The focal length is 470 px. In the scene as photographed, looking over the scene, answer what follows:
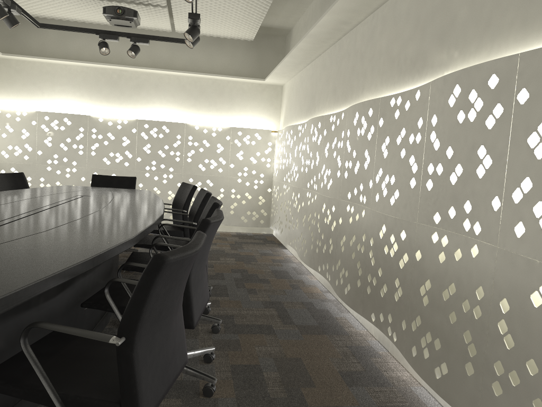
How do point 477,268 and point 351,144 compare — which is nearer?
point 477,268

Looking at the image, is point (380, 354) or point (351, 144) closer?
point (380, 354)

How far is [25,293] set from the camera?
1129mm

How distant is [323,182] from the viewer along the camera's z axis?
3.80 metres

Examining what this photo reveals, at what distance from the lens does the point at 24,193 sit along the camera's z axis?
128 inches

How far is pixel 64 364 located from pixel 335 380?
51.0 inches

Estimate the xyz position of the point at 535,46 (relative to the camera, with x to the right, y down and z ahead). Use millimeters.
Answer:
(892, -528, 1584)

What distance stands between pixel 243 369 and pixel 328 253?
1538 mm

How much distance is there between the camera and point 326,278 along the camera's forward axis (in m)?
3.68

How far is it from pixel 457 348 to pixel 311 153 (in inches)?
117

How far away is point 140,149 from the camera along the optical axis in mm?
5985

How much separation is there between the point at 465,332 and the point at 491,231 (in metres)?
0.48

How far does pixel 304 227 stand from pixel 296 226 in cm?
35

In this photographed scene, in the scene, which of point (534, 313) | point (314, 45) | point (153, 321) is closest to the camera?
point (153, 321)

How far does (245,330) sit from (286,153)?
305cm

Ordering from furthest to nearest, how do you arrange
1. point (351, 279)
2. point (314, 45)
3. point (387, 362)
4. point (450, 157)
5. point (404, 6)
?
point (314, 45)
point (351, 279)
point (404, 6)
point (387, 362)
point (450, 157)

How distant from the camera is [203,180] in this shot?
241 inches

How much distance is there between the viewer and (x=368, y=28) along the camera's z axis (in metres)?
3.18

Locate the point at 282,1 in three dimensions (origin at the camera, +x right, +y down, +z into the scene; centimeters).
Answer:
(12, -212, 492)

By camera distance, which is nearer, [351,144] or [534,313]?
[534,313]

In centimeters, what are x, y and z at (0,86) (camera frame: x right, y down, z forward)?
(-333, -145, 579)

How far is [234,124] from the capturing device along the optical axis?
6.28 m

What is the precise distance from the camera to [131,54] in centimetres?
444
